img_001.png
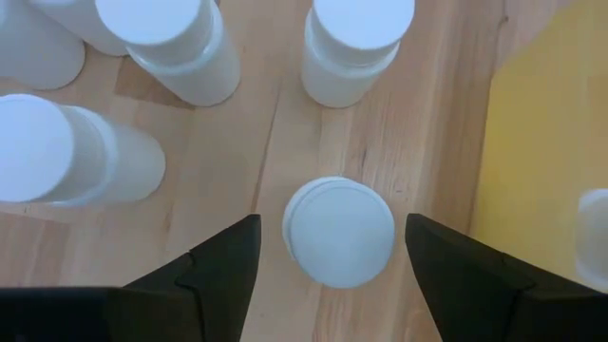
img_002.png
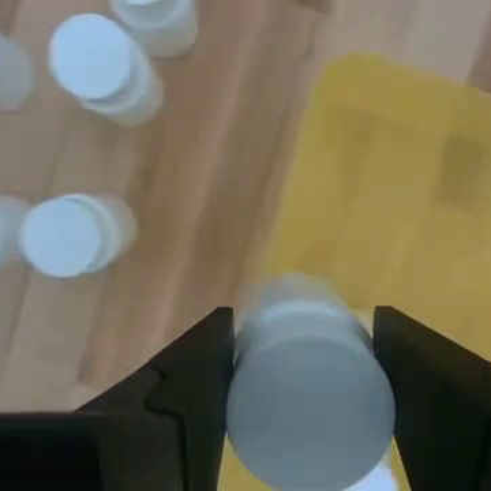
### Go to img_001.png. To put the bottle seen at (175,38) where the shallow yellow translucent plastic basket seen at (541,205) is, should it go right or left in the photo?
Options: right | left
right

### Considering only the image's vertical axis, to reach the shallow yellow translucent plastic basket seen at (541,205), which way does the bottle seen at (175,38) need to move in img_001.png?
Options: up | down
down

